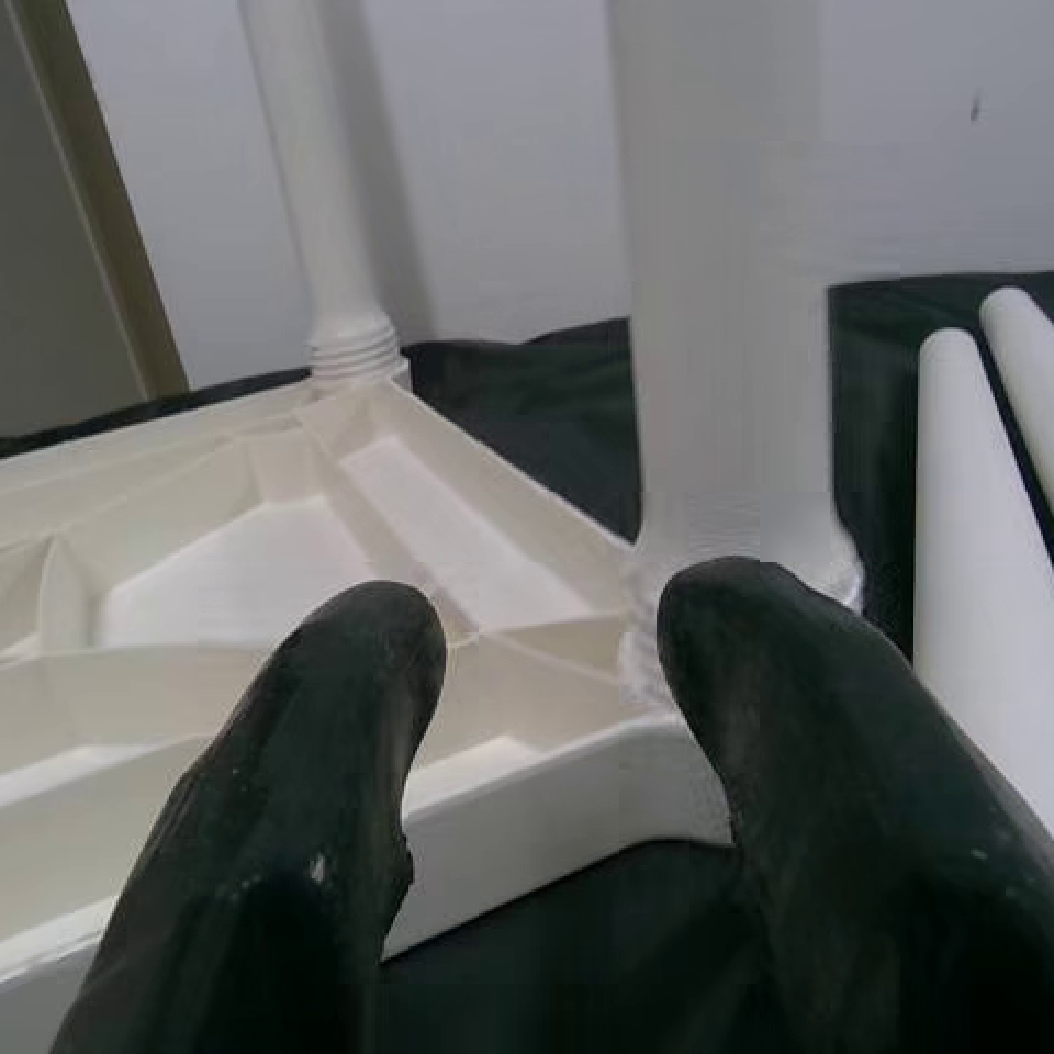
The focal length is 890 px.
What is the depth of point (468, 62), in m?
0.470
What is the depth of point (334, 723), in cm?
7.1
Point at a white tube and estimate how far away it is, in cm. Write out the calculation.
Location: (354, 341)
Endpoints: (284, 194), (353, 180)
Apparent size = √((353 − 284)² + (194 − 180)²) = 70 px
Real size ≈ 3.9 cm
Distance = focal length × real size / apparent size = 890 × 3.9 / 70 = 49.6 cm
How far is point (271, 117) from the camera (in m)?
0.483
